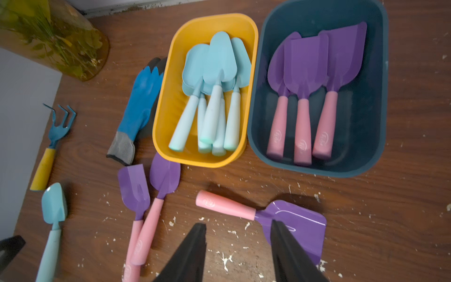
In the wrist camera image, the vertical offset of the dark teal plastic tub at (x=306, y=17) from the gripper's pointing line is 14.3 centimetres up.
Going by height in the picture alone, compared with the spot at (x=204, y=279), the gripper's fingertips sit higher.
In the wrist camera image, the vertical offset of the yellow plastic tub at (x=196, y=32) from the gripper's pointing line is 12.7 centimetres up.
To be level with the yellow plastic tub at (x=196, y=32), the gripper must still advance 29.5 centimetres.
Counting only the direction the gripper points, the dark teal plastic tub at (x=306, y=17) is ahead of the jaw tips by 25.3 centimetres.
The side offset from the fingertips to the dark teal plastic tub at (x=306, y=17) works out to 11.6 centimetres to the right.
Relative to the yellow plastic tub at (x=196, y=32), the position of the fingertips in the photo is lower.
